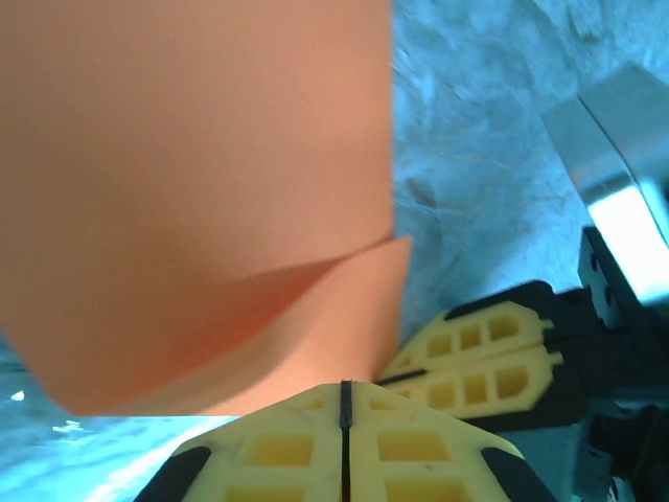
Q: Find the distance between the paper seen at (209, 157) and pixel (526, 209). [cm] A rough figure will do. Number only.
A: 16
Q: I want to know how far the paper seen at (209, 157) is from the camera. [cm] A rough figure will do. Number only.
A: 9
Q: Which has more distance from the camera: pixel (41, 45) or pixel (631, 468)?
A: pixel (631, 468)
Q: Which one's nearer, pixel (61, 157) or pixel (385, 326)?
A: pixel (61, 157)
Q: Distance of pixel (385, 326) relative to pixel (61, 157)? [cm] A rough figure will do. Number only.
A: 11
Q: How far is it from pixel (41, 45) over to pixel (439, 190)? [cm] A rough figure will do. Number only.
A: 11
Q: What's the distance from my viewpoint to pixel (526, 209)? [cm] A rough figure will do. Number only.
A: 19
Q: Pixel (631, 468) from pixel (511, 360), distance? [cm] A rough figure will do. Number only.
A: 4
